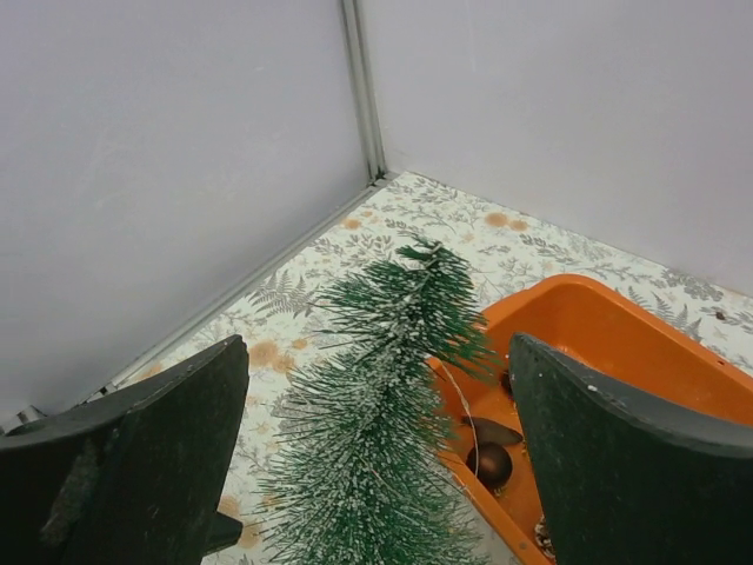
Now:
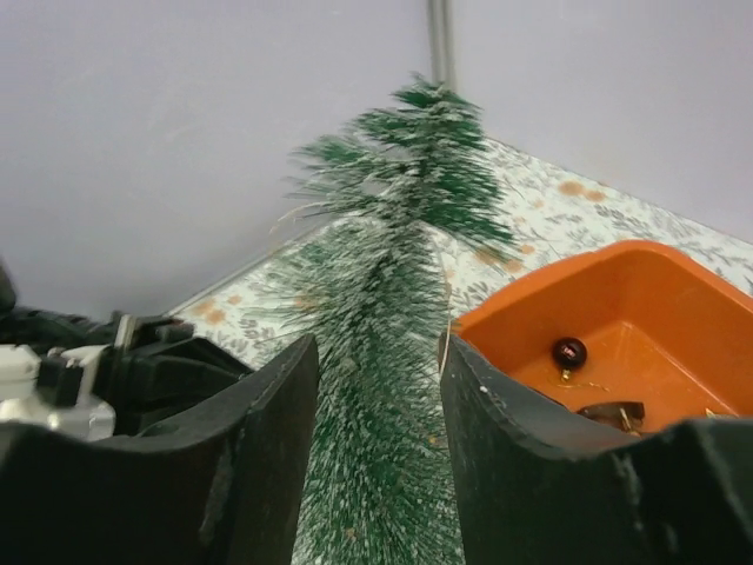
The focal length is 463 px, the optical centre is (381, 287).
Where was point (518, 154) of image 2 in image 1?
[444, 189]
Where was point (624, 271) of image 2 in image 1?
[556, 302]
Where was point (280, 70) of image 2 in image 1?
[210, 126]
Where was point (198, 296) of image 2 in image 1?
[144, 359]
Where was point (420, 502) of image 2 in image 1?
moved
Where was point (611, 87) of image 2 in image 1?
[524, 130]
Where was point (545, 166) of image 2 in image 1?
[471, 199]
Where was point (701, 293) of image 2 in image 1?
[623, 319]
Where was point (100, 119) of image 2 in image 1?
[22, 194]
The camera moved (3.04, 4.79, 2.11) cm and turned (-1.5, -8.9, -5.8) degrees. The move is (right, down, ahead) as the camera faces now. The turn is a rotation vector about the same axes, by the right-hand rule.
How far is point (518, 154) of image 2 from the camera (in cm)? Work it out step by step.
Same point in image 1: (444, 189)
Lens distortion: small
Without the rotation = (444, 189) rotated by (1.5, 8.9, 5.8) degrees = (531, 183)
Shift in y = 183 − 154 = 29 px
Pixels from centre = 183 − 287 = -104 px
Depth = (focal length × move down − pixels from centre × move ahead) / shift = (463 × 4.79 − (-104) × 2.11) / 29 = (2217.77 − (-219.44)) / 29 = 2437.21 / 29 = 84.0 cm
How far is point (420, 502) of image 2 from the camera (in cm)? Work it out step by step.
Same point in image 1: it moved, so can't triangulate
Estimated depth ≈ 20.7 cm
